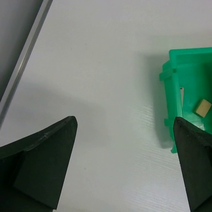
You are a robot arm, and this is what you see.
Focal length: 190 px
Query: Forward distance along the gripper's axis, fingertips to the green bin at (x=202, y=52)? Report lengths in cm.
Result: 16.9
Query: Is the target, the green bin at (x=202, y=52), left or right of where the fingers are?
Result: right
